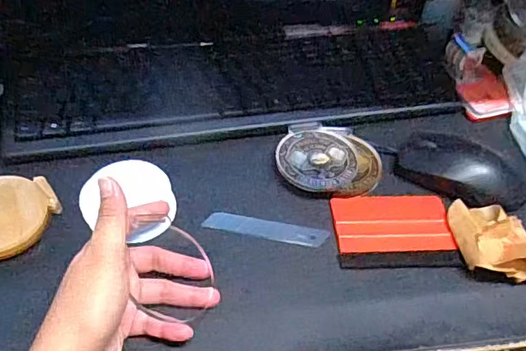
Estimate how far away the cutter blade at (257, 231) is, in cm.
41.9
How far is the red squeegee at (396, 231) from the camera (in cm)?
41.8
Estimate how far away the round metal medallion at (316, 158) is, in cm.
46.2
